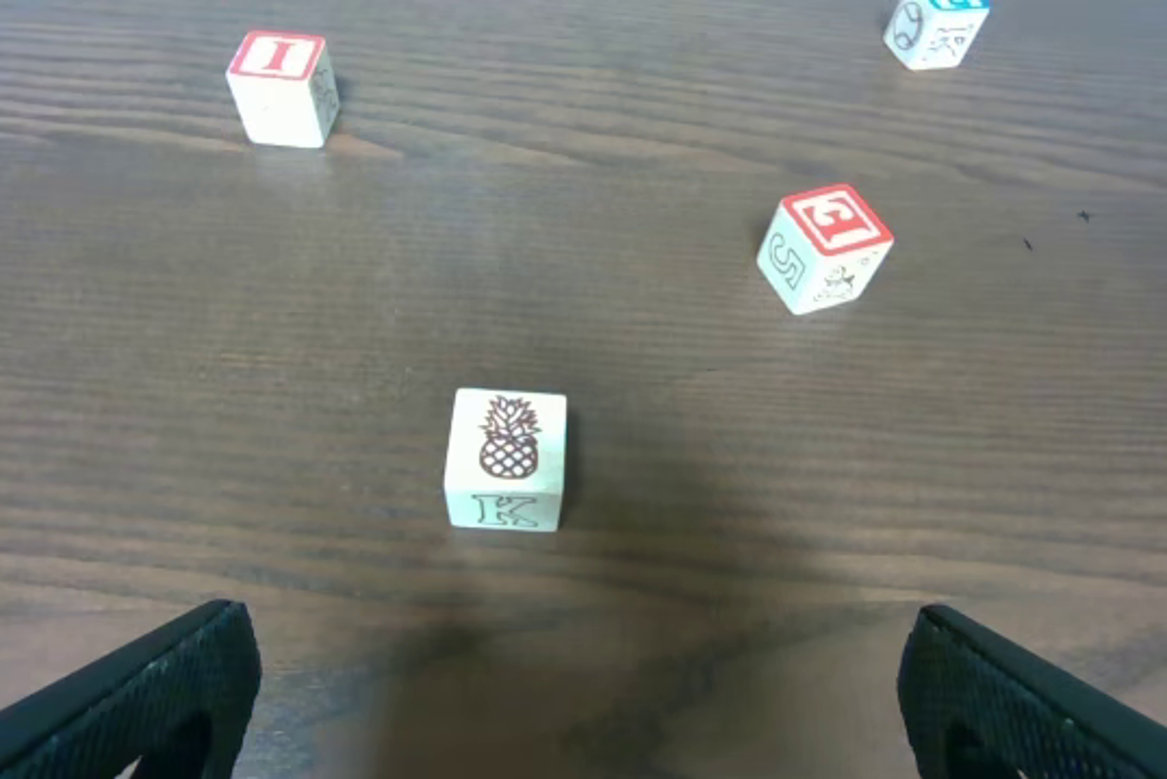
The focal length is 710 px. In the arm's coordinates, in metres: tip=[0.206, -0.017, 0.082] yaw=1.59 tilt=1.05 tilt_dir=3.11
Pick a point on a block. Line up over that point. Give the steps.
Block: at (504, 474)
Spot straight below the gripper: (536, 740)
Error right in the picture: about -0.012 m
Error up in the picture: about 0.058 m
Picture right, in the arm's axes = (cos(yaw), sin(yaw)) = (cos(1.59), sin(1.59)) = (-0.019, 1.000)
Picture up, in the arm's axes = (-sin(yaw), cos(yaw)) = (-1.000, -0.019)
Move = error right * picture right + error up * picture up = -0.012 * (-0.019, 1.000) + 0.058 * (-1.000, -0.019) = (-0.058, -0.013) m
Goal = tip + move = (0.206, -0.017) + (-0.058, -0.013) = (0.148, -0.030) m
Length of the move = sqrt((-0.058)^2 + (-0.013)^2) = 0.059 m
Lined up before the move (within 0.02 m)? 0.059 >= 0.02, so no
